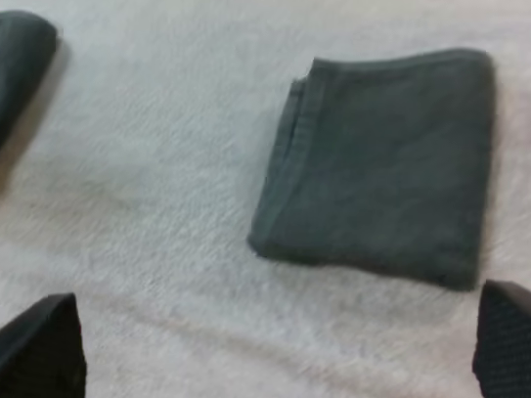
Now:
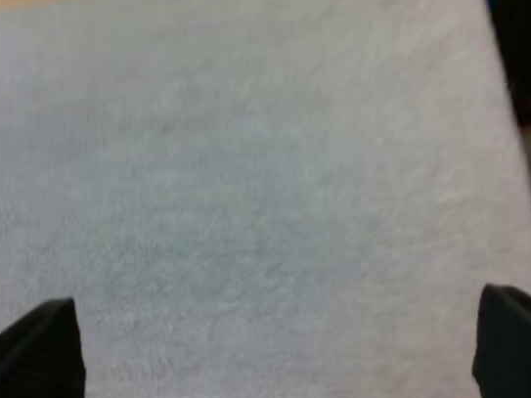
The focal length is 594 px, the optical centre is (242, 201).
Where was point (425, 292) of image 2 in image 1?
out of view
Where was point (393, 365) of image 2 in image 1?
out of view
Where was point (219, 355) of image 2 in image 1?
[530, 215]
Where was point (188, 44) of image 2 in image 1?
out of view
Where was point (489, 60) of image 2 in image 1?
out of view
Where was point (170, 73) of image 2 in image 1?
out of view
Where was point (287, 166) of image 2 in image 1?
out of view
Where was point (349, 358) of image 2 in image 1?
out of view
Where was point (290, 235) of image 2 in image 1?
out of view
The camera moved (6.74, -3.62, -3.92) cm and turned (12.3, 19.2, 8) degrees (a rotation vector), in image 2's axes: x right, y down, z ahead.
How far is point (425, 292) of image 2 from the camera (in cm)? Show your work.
In image 1: out of view, so can't triangulate
Depth by eye ≈ 42.7 cm
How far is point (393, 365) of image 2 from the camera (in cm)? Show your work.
In image 1: out of view, so can't triangulate
Depth by eye ≈ 40.5 cm
